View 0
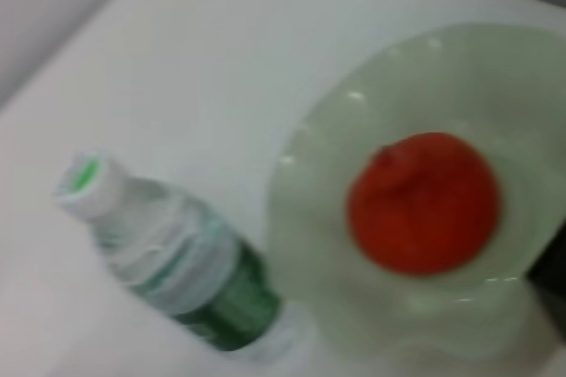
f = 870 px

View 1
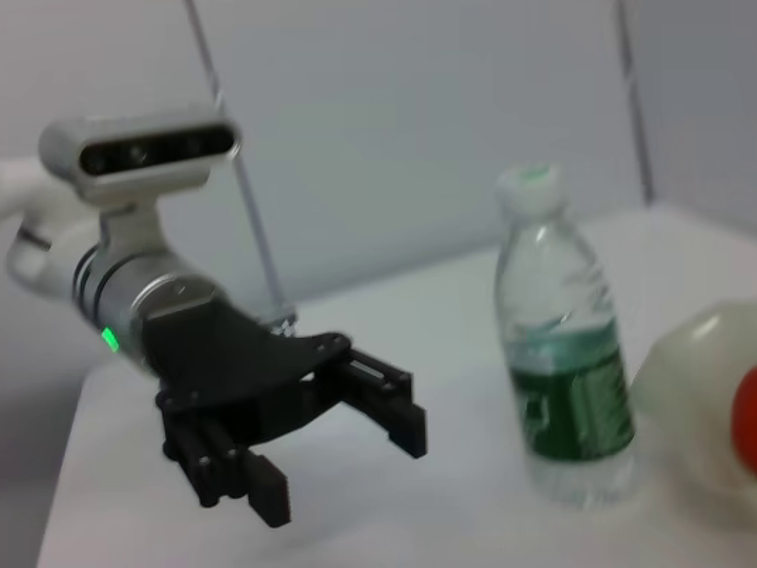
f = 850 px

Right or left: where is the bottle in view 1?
right
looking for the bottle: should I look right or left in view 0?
left
